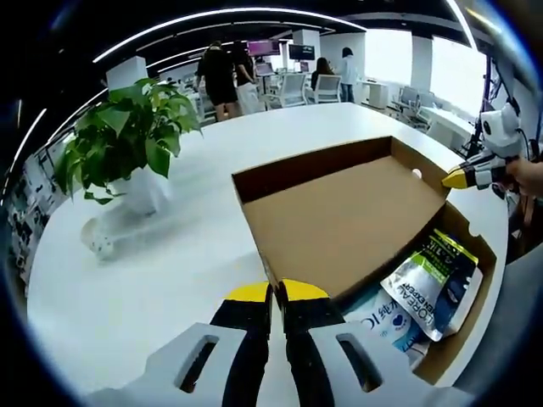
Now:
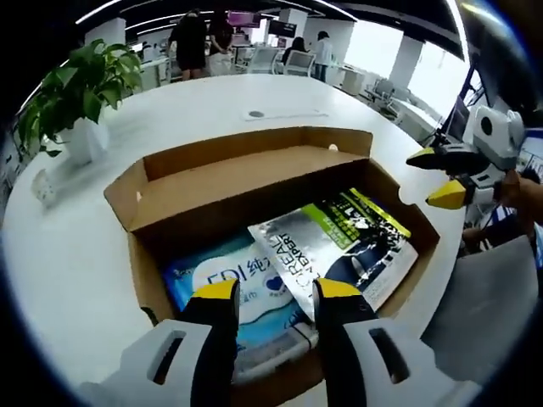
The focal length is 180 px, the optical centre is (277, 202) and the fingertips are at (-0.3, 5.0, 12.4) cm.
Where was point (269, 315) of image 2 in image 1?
[395, 344]
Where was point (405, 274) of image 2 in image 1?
[477, 292]
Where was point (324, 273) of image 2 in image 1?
[434, 305]
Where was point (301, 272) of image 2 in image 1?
[421, 307]
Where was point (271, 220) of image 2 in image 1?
[394, 272]
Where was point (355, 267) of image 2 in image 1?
[449, 295]
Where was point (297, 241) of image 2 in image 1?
[414, 285]
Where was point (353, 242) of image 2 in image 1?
[446, 277]
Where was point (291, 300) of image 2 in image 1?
[408, 330]
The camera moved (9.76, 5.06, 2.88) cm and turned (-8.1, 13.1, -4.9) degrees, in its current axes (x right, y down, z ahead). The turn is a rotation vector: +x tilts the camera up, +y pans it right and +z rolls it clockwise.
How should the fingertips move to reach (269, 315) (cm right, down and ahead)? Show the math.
Same point in image 1: (395, 344)
Lens distortion: too large to triangulate
Depth: about 14.7 cm
Right of the camera: about -0.8 cm
Down from the camera: about 10.9 cm
Offset = (right, down, depth) - fingertips = (-0.8, 10.9, 14.7) - (-0.3, 5.0, 12.4) = (-0.5, 5.9, 2.3) cm
Is that point where the fingertips would close? no
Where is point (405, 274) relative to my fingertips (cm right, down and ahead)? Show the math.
Same point in image 1: (477, 292)
Lens distortion: too large to triangulate
Depth: about 14.9 cm
Right of the camera: about 14.2 cm
Down from the camera: about 8.0 cm
Offset = (right, down, depth) - fingertips = (14.2, 8.0, 14.9) - (-0.3, 5.0, 12.4) = (14.5, 3.0, 2.5) cm
Is that point where the fingertips would close? no
